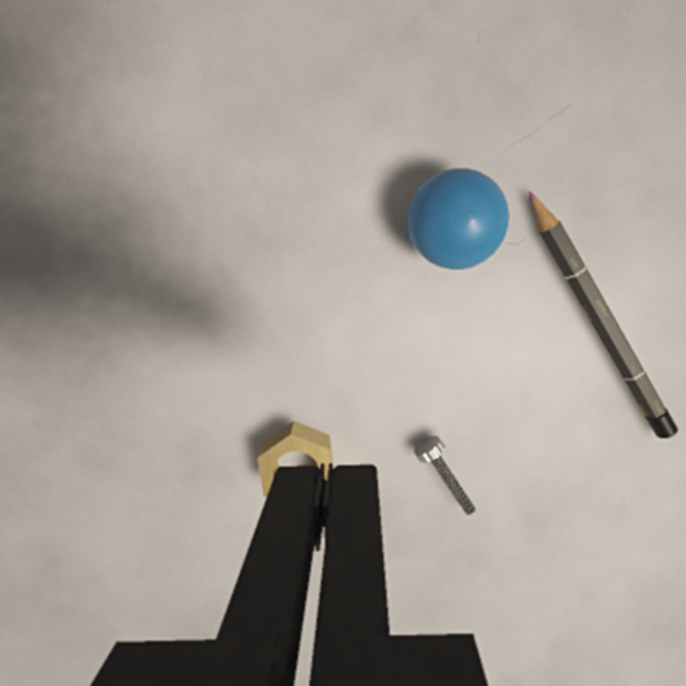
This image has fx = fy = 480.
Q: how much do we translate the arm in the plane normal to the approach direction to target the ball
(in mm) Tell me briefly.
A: Shift it 44 mm to the right and 71 mm up.
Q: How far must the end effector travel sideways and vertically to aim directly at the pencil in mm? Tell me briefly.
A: Move 119 mm to the right and 27 mm up.
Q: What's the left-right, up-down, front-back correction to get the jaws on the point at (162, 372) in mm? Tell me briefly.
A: 81 mm to the left, 4 mm up and 93 mm forward.
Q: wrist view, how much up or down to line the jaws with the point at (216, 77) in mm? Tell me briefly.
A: Target offset 128 mm up.
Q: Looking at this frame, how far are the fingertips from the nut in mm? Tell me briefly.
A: 85 mm, roughly.
